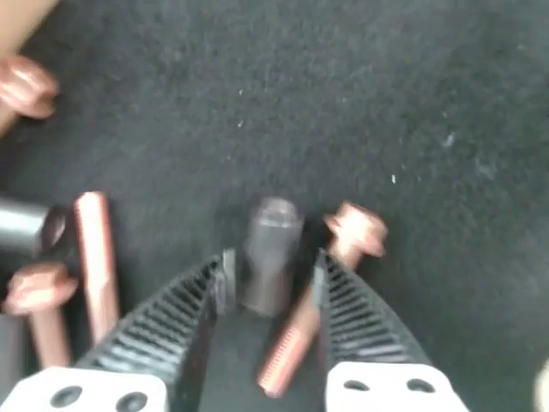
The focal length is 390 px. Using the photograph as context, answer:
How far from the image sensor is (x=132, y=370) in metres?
0.079

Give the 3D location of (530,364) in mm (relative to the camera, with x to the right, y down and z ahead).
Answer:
(96, 60, 141)

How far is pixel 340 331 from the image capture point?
91 mm

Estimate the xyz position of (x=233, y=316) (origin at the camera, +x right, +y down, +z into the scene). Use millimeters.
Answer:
(-11, 40, 133)

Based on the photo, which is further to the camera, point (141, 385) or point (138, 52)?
point (138, 52)

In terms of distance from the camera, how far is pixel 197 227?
127mm

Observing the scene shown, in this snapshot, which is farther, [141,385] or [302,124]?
[302,124]

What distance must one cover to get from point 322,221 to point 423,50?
6.1cm

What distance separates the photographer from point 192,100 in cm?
12.0

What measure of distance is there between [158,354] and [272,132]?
7.1 centimetres

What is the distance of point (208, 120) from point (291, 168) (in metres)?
0.030

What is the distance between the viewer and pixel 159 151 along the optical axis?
0.401 ft

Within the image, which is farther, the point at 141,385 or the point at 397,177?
the point at 397,177

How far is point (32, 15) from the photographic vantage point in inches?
4.54

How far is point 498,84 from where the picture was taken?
0.402 feet

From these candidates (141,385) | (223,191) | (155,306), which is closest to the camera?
(141,385)

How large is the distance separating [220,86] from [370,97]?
4.6 centimetres

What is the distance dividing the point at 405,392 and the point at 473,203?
0.078 metres

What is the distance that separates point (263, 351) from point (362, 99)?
9.0 centimetres

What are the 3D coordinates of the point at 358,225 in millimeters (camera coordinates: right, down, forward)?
(30, 8, 126)

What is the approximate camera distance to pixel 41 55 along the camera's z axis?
0.117 metres

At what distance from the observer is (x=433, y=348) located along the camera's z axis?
139 millimetres

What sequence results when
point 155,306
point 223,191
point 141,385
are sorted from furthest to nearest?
point 223,191 > point 155,306 > point 141,385
